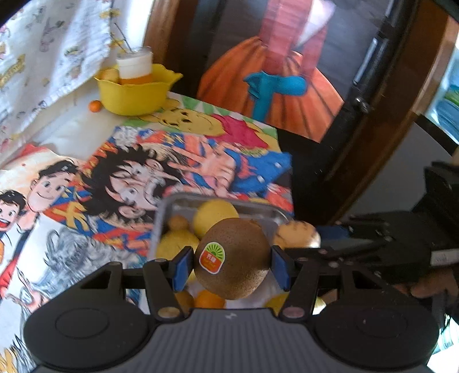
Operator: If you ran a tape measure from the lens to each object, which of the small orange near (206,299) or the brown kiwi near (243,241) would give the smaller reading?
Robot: the brown kiwi
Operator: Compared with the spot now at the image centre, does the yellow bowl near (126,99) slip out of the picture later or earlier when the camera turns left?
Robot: later
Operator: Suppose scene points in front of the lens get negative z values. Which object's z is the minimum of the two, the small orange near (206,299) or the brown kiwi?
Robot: the small orange
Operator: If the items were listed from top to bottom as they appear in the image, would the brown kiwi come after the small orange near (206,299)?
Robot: no
